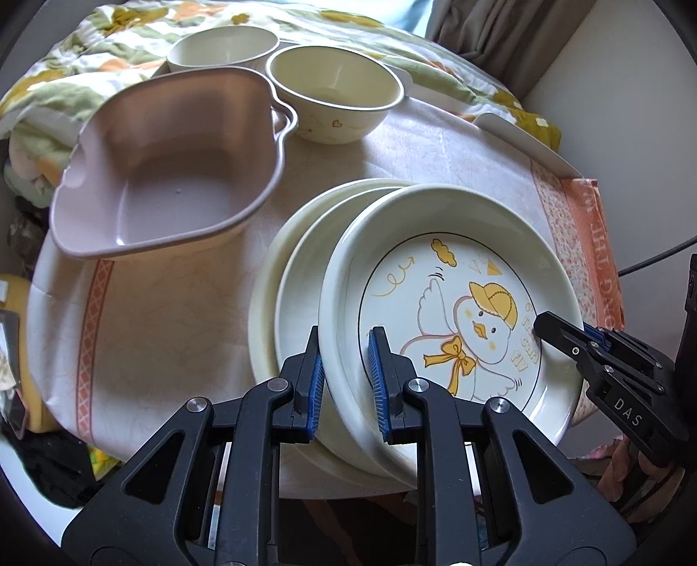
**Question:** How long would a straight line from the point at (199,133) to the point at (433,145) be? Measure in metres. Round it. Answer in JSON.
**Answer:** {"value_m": 0.23}

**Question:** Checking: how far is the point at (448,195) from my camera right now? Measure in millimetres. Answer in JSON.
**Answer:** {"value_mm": 150}

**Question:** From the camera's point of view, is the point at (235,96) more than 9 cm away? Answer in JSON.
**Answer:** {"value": true}

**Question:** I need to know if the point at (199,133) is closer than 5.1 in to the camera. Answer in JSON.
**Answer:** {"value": false}

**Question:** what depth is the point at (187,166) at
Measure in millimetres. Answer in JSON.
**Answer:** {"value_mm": 171}

